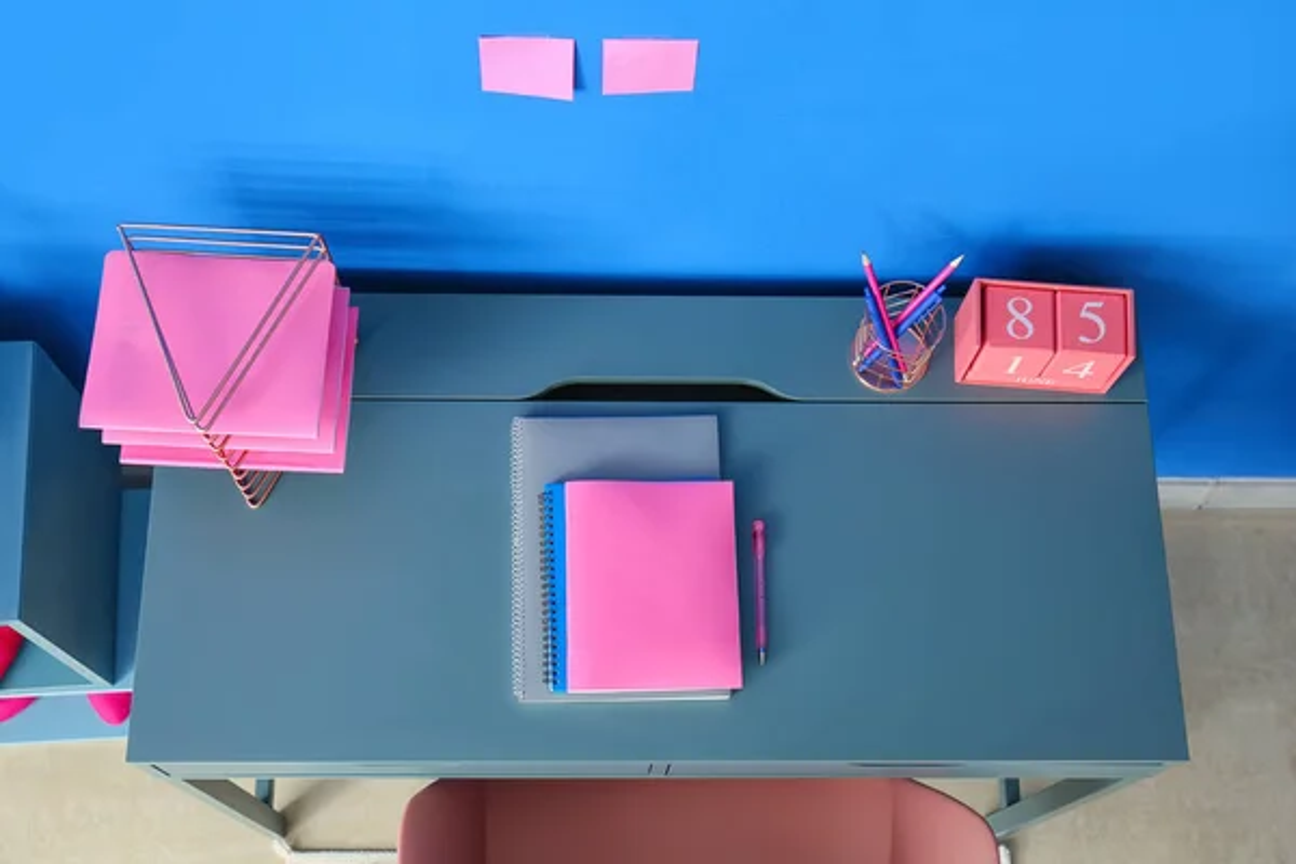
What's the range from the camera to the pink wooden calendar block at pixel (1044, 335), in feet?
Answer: 6.4
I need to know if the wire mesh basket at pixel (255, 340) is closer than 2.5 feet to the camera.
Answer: no
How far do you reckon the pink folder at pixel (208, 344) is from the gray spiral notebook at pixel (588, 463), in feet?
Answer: 1.4
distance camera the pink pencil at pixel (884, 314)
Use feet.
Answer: 6.4
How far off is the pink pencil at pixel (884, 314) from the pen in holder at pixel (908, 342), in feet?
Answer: 0.3
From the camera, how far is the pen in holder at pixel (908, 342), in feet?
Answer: 6.6
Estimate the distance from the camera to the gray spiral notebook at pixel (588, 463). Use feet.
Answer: 6.6
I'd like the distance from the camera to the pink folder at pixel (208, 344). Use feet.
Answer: 6.1
